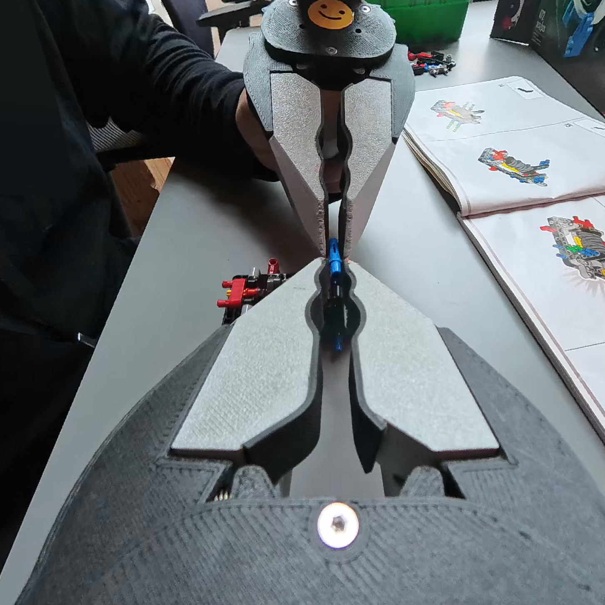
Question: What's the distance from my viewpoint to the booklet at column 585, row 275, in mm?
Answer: 212 mm

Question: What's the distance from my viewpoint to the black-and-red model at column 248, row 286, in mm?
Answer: 230 mm

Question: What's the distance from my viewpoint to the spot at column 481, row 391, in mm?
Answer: 73 mm

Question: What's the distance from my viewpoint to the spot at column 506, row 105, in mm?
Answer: 371 mm

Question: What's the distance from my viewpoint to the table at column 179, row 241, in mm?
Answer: 305 mm

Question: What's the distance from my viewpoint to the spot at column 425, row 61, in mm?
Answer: 475 mm

